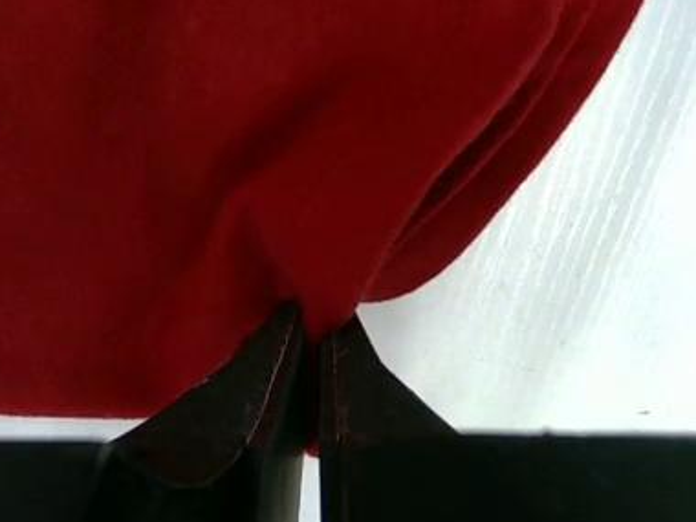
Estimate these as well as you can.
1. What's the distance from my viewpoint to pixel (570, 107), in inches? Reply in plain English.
It's roughly 6.4 inches from the lens.
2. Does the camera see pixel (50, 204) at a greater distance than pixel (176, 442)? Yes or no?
Yes
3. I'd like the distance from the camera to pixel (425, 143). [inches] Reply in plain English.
Maybe 5.9 inches.
